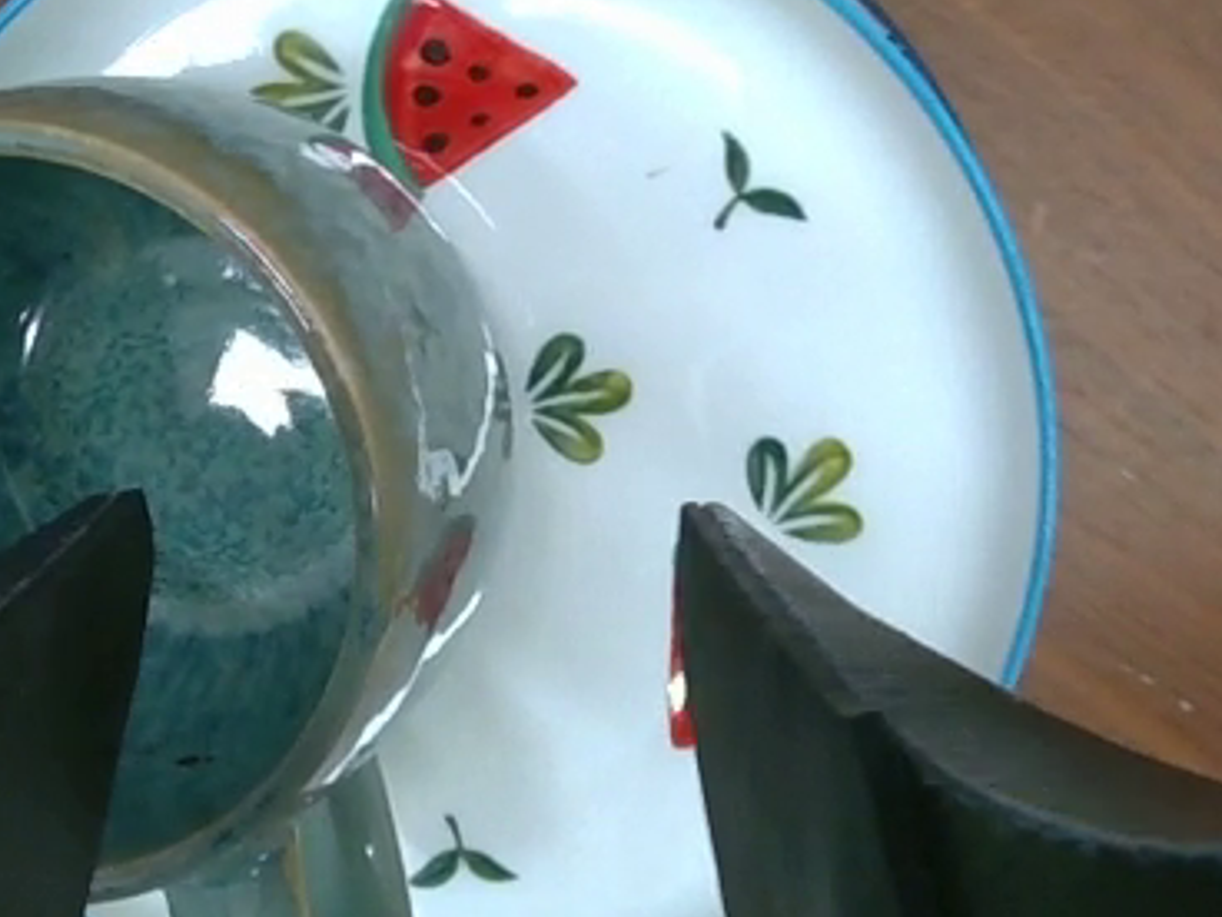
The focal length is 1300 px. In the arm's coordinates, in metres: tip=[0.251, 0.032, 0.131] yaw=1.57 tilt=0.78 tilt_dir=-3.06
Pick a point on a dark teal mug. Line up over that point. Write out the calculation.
Dark teal mug: pixel (28, 413)
Where the gripper would land: (408, 537)
Error right in the image: about -0.067 m
Error up in the image: about 0.006 m
Image right, in the arm's axes = (cos(yaw), sin(yaw)) = (cos(1.57), sin(1.57)) = (0.001, 1.000)
Image up, in the arm's axes = (-sin(yaw), cos(yaw)) = (-1.000, 0.001)
Move = error right * image right + error up * image up = -0.067 * (0.001, 1.000) + 0.006 * (-1.000, 0.001) = (-0.006, -0.067) m
New position = tip + move = (0.251, 0.032) + (-0.006, -0.067) = (0.245, -0.035) m
Length of the move = sqrt((-0.006)^2 + (-0.067)^2) = 0.067 m
Lined up before moving (within 0.02 m)? 0.067 >= 0.02, so no
